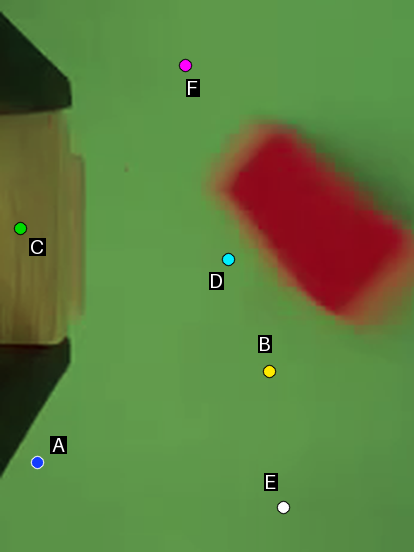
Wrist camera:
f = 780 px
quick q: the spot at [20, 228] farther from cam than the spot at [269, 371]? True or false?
false
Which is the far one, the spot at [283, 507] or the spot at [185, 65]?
spot at [185, 65]
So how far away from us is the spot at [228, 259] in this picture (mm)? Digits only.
245
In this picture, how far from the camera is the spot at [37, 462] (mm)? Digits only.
272
